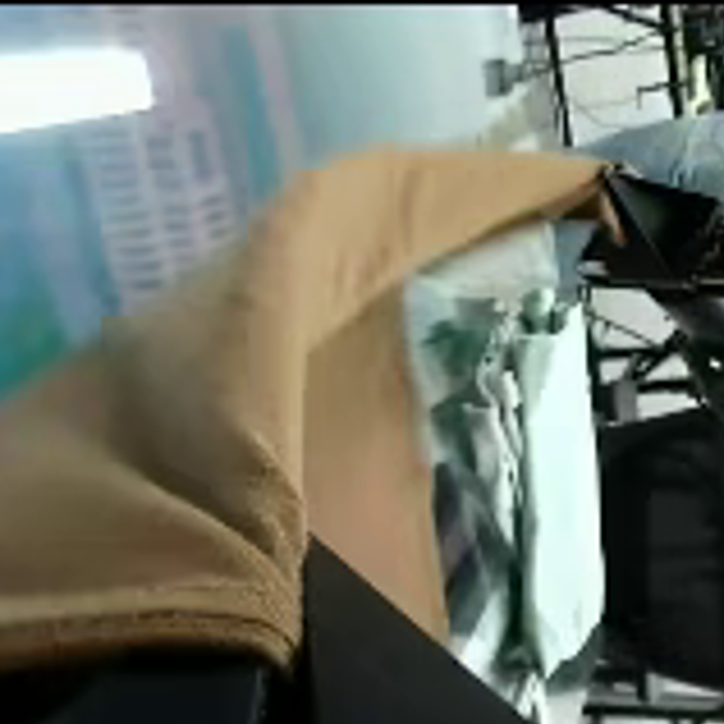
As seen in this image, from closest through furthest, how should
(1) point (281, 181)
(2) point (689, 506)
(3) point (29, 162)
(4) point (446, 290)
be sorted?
(3) point (29, 162) < (1) point (281, 181) < (4) point (446, 290) < (2) point (689, 506)

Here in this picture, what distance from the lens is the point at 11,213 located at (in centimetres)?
38.1

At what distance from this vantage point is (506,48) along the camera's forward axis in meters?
1.01

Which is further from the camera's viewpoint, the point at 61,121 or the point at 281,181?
the point at 281,181

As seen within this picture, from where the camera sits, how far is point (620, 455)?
1.81 metres

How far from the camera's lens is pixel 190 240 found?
1.609ft

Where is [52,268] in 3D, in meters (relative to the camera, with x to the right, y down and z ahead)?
(-0.114, -0.035, 0.400)

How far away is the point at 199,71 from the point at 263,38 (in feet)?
0.24

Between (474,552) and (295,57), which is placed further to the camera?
(474,552)

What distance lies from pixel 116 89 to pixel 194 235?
3.01 inches

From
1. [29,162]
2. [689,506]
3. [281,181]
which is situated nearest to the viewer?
[29,162]

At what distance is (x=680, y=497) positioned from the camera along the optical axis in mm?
1769

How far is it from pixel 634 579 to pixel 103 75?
5.065 ft

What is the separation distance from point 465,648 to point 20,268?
552 millimetres

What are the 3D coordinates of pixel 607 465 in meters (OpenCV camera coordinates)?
(0.399, 0.169, 1.822)

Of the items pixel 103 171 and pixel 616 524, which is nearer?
pixel 103 171

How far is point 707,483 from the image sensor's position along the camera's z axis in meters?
1.75

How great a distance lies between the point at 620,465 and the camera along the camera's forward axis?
5.947ft

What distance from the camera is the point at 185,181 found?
49.1 cm

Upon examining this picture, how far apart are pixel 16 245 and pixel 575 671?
3.097 feet

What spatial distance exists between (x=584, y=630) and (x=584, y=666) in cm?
18.7

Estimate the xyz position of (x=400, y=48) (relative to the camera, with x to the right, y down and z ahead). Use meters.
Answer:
(0.026, -0.214, 0.761)

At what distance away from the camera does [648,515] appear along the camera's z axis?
1.79 meters
